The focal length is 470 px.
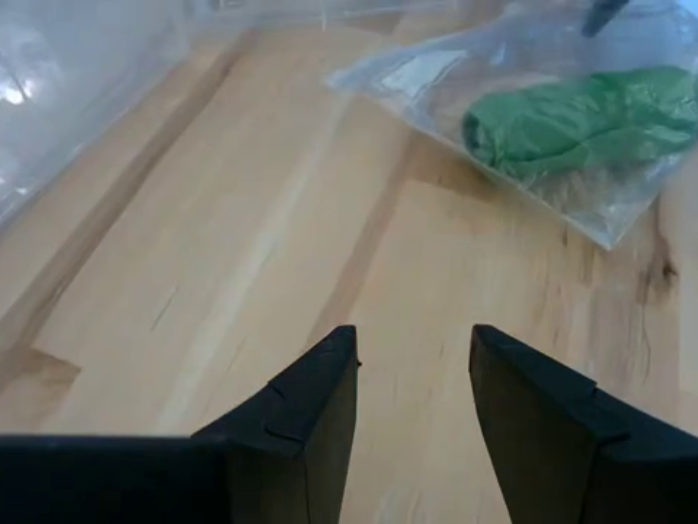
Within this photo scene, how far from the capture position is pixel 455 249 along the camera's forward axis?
214 millimetres

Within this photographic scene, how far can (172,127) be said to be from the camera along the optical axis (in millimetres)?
250

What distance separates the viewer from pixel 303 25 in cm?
30.1

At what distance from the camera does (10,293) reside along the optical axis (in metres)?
0.20

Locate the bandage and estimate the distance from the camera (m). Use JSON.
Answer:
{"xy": [586, 118], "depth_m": 0.227}

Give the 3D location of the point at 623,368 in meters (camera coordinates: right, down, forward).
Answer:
(0.110, 0.043, 0.186)

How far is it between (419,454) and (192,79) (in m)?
0.23

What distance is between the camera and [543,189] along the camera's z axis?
0.23 metres

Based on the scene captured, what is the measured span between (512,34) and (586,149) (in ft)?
0.38

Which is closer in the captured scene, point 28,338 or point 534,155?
point 28,338

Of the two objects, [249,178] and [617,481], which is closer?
[617,481]

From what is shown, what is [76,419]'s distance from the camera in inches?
6.74

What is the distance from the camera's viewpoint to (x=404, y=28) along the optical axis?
0.30m

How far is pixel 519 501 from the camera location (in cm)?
7.7

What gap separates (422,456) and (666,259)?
148 mm

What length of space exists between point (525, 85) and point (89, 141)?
243 millimetres

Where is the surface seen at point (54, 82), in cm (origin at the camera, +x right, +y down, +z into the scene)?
(-16.5, -10.0, 26.5)

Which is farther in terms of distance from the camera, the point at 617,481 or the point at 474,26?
the point at 474,26
